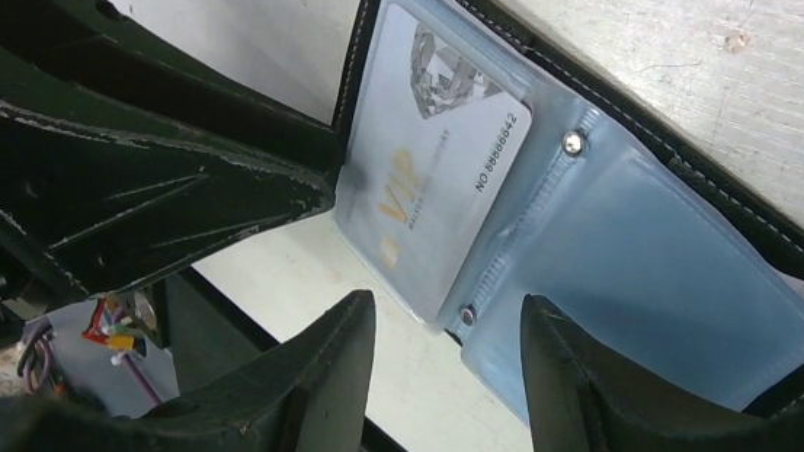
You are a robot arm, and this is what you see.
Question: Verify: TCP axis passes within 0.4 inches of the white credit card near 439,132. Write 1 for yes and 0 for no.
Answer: 0

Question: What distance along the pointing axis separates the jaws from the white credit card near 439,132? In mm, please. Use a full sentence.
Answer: The forward offset of the white credit card near 439,132 from the gripper's fingertips along the gripper's axis is 40 millimetres.

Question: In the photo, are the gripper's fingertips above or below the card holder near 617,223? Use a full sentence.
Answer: In the photo, the gripper's fingertips are below the card holder near 617,223.

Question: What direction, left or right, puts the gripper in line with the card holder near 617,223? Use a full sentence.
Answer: Measured against the claw, the card holder near 617,223 lies right.

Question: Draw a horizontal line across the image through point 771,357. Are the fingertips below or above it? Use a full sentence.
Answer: In the image, the fingertips are above point 771,357.

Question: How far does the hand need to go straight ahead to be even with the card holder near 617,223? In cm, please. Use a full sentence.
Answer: Only counting the approach direction, the card holder near 617,223 is forward of the fingertip plane by 0.5 centimetres.

